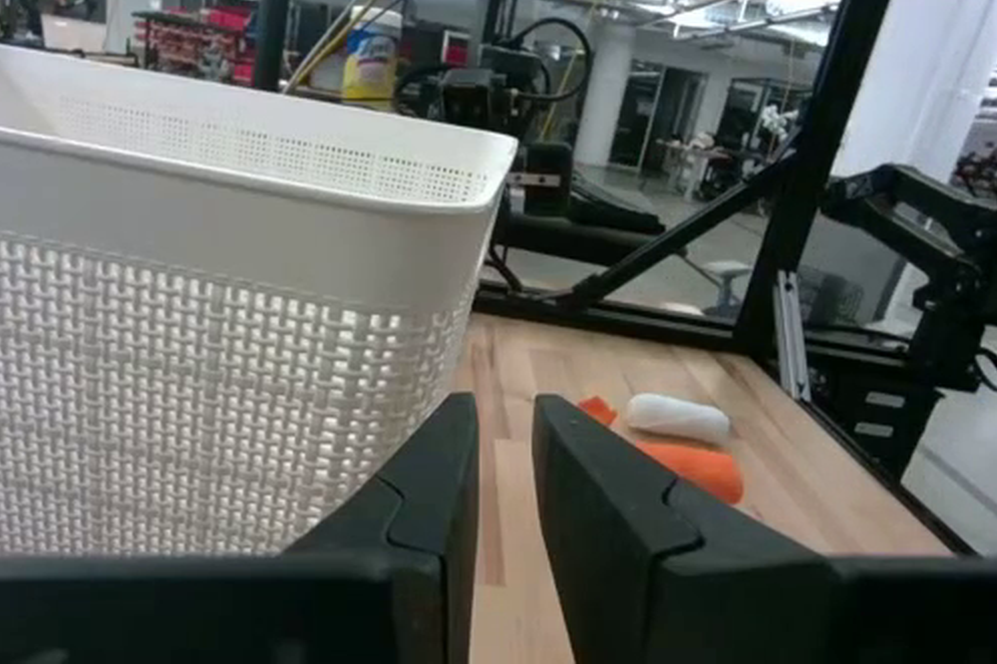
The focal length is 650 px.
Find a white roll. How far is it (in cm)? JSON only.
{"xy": [658, 414], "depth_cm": 61.1}
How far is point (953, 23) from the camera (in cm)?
318.4
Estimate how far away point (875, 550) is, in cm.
48.5
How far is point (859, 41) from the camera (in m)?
0.672
